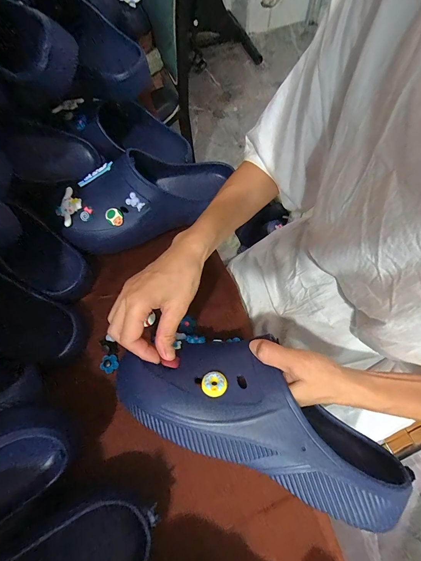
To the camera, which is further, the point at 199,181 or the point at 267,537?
the point at 199,181

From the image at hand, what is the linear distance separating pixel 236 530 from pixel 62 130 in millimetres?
634

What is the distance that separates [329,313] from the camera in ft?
1.31

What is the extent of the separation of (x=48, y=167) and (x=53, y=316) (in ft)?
0.80

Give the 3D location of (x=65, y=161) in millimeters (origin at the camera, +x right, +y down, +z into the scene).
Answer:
(-247, -203, 479)

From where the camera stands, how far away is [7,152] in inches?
16.41

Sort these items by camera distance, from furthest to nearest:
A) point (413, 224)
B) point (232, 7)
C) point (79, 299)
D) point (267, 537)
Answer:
point (232, 7)
point (79, 299)
point (267, 537)
point (413, 224)

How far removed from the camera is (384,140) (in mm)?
221

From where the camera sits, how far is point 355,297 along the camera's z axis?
32.7 cm

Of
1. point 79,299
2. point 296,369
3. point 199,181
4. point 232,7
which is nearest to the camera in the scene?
point 296,369

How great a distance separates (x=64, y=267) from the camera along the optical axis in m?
0.43

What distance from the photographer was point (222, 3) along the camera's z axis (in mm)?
1481

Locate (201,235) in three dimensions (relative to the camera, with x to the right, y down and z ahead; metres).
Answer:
(-0.010, -0.049, 0.305)

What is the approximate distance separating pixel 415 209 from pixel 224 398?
219 mm

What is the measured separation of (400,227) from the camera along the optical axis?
0.22m

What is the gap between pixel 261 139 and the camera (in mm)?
368

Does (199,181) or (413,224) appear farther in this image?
(199,181)

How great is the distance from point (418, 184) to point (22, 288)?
46.8cm

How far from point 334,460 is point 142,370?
0.647 feet

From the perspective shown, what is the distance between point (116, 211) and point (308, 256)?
300 mm

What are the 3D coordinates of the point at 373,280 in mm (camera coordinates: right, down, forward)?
(167, 0, 290)

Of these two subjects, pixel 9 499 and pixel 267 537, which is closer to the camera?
pixel 9 499

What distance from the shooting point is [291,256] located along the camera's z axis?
0.50 meters
